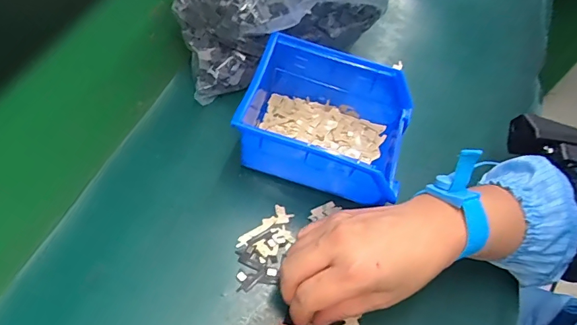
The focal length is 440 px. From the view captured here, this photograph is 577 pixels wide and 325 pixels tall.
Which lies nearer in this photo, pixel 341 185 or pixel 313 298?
pixel 313 298

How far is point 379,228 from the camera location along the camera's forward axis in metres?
0.291

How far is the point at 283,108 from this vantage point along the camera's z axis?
41.8 centimetres

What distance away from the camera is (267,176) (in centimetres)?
38.4

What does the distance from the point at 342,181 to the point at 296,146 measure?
0.187 ft

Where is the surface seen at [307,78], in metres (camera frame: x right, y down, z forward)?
(0.017, -0.076, 0.402)

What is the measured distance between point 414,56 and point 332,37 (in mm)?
131

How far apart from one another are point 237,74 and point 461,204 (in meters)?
0.230

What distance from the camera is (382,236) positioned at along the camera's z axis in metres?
0.285

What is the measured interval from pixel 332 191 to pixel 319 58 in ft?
0.380

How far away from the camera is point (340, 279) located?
270 mm

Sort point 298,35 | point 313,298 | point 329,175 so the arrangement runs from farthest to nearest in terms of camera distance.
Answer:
point 298,35
point 329,175
point 313,298

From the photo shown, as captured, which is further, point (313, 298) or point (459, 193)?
point (459, 193)

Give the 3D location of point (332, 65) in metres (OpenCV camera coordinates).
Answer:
(0.038, -0.084, 0.384)

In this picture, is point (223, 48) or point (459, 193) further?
point (223, 48)

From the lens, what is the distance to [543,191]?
33.0 cm

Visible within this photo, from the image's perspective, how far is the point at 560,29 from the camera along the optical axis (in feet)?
3.458

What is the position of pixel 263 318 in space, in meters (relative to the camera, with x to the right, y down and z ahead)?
(-0.019, 0.114, 0.323)

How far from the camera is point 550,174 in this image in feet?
1.106

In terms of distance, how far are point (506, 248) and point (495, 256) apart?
0.41 inches

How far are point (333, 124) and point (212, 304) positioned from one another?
19.3cm

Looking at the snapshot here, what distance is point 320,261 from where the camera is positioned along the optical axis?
11.21 inches

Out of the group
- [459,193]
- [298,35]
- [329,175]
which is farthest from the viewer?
[298,35]
